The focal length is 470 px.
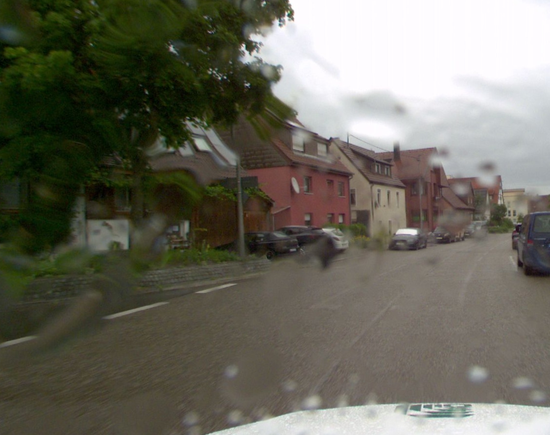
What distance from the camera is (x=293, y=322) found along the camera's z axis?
26.6 ft

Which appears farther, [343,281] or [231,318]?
[343,281]

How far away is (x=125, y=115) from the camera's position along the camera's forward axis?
14.7 m

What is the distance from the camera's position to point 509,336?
19.2 feet

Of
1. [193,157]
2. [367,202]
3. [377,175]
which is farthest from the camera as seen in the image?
[377,175]

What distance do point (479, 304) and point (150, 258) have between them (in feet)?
29.6

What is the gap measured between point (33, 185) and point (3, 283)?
703 cm

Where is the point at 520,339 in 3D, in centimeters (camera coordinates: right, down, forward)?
(320, 161, 567)

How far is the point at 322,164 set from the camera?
33.9 meters

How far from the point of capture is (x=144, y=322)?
9.04 metres

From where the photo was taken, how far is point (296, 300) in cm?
1047

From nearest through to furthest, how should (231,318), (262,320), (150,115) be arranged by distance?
1. (262,320)
2. (231,318)
3. (150,115)

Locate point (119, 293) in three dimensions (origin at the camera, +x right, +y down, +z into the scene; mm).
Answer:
(-3217, 1680, 12246)

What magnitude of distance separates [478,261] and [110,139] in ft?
45.0

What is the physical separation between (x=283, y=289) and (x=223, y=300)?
1.95 m

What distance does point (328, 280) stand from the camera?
45.1 ft

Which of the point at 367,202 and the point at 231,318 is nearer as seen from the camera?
the point at 231,318

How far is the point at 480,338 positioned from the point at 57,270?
32.6ft

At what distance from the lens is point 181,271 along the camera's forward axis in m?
13.8

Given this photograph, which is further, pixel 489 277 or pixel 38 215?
pixel 38 215

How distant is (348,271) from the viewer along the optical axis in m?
16.5

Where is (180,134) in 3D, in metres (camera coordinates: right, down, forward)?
(-2.71, -2.60, 16.81)

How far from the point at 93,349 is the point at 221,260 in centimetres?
871
